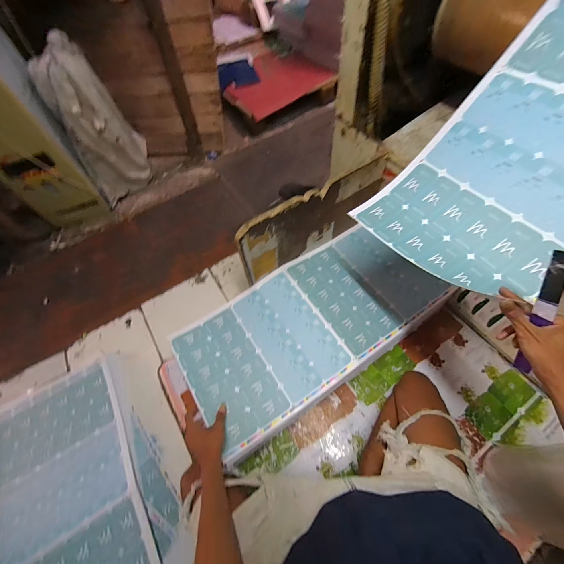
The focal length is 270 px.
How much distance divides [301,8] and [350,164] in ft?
5.564

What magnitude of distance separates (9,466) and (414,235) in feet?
4.073

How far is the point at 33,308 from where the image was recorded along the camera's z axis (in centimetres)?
114.5

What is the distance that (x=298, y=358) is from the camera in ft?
2.373

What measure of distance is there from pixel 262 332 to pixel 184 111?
1204 millimetres

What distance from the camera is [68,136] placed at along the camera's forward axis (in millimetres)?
1147

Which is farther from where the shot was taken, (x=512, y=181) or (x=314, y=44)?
(x=314, y=44)

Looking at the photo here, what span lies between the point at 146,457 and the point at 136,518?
0.148 meters

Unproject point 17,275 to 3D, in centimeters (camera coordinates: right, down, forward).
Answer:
(-114.9, -2.7, 116.8)

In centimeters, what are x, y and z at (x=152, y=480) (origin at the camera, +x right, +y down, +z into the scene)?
(-37.0, 56.8, 77.1)

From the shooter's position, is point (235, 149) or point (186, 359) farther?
point (235, 149)

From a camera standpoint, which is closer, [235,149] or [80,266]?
[80,266]

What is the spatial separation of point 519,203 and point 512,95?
21.5 centimetres

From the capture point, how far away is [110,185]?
4.506ft

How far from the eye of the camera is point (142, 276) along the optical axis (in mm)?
1133

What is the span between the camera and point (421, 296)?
0.790 metres

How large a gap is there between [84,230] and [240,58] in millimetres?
1650

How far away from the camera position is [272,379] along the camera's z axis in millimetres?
705

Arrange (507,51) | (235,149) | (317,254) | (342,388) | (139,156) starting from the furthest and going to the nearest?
(235,149) > (139,156) > (317,254) > (342,388) > (507,51)

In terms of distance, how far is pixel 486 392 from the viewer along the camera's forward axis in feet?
2.472

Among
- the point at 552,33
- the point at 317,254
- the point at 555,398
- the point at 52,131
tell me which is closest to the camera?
the point at 555,398

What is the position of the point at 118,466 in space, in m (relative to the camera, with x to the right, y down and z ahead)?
(-0.449, 0.506, 0.740)

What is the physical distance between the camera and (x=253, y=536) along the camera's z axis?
420 millimetres
